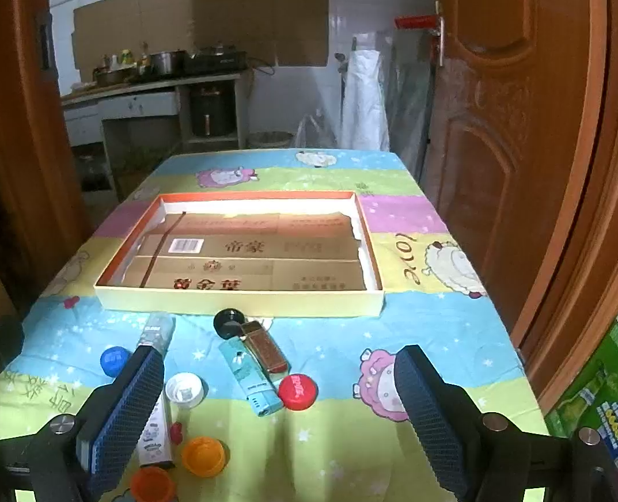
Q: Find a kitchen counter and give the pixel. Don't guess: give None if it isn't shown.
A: x=150, y=85
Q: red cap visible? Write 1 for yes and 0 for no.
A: 1
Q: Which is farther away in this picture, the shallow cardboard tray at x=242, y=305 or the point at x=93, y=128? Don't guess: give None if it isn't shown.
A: The point at x=93, y=128.
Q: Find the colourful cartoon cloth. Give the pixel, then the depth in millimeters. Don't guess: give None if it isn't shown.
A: x=345, y=464, 218 millimetres
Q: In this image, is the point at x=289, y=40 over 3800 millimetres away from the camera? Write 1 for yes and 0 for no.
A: 0
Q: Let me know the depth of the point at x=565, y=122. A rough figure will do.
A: Approx. 482 millimetres.
